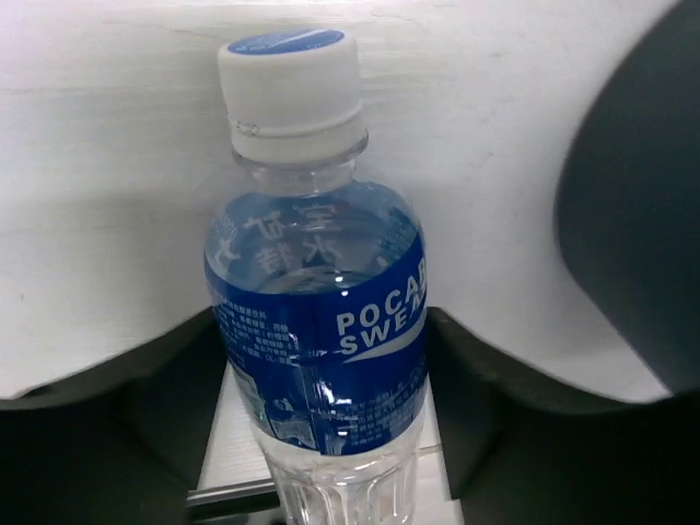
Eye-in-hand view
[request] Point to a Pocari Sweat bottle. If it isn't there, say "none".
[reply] [318, 329]
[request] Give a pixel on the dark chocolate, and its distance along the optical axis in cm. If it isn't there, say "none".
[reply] none
